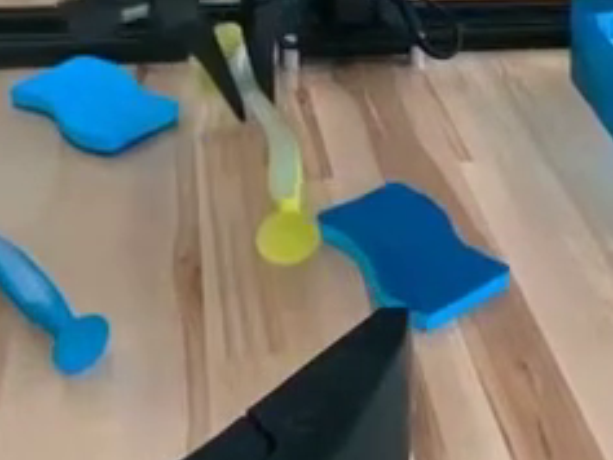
The depth of point (334, 450) is 6.9cm.
In camera coordinates, point (117, 89) has a depth of 62.5cm.
The vector from point (117, 89) to point (334, 450) has a length of 58.3cm.
Measured from the camera, the farther of point (288, 231) and point (593, 14) is point (593, 14).
The distance from the camera to point (34, 63) is 68.2cm.
The distance between the camera and point (464, 107) comes out to 64.2cm.
